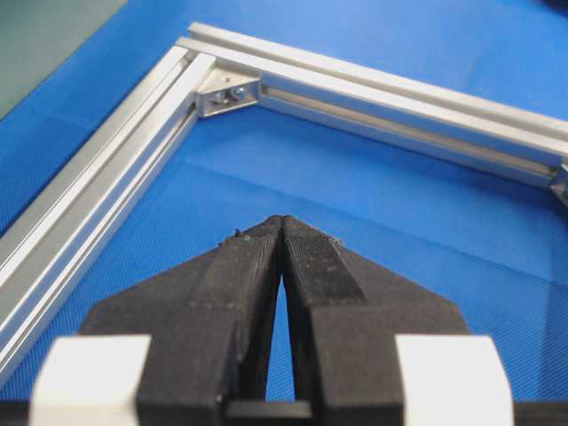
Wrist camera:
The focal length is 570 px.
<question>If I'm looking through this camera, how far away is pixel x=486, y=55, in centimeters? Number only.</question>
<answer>43.2</answer>
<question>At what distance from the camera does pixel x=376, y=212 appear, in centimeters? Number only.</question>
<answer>31.7</answer>
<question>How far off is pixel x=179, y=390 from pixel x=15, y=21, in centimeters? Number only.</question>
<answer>44.1</answer>
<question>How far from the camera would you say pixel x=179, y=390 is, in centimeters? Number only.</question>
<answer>6.3</answer>
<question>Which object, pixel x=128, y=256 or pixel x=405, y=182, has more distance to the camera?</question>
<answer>pixel x=405, y=182</answer>
